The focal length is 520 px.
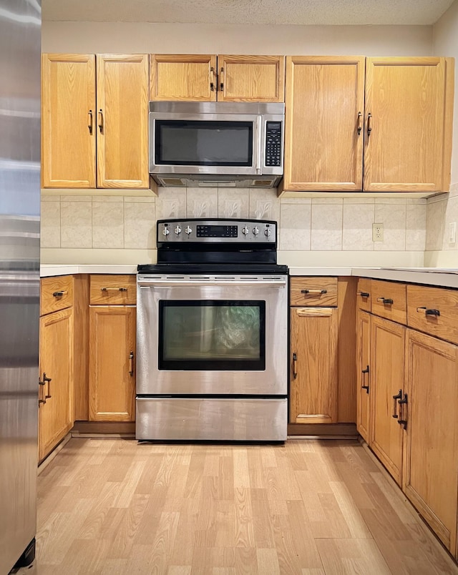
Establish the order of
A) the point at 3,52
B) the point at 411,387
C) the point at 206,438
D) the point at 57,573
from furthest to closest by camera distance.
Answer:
the point at 206,438, the point at 411,387, the point at 57,573, the point at 3,52

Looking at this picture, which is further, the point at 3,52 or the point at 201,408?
the point at 201,408

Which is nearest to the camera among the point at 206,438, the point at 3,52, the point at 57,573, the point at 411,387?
the point at 3,52

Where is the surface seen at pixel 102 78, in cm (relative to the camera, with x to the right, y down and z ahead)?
(-67, -111, 275)

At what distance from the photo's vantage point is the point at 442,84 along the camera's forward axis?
2762mm

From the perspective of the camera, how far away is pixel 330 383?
2.64 metres

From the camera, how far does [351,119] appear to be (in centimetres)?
279

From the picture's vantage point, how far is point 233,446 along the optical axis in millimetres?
2543

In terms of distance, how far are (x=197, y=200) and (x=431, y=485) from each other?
2.05 m

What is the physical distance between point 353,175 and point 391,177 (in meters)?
0.21

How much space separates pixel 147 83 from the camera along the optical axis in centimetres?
276

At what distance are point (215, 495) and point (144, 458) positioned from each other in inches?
20.7

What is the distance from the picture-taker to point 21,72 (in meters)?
1.21

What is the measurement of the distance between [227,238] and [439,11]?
67.0 inches

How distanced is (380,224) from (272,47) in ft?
4.02

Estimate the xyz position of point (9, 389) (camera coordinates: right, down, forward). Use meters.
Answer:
(-0.50, 0.23, 1.19)

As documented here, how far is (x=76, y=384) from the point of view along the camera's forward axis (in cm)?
263

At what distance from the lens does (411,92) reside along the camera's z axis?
278cm

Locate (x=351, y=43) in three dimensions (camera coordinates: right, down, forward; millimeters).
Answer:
(714, -1427, 3033)

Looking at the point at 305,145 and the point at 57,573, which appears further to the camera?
the point at 305,145

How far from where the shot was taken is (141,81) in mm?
2754

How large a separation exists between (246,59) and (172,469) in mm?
2087

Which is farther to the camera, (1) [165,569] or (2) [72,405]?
(2) [72,405]
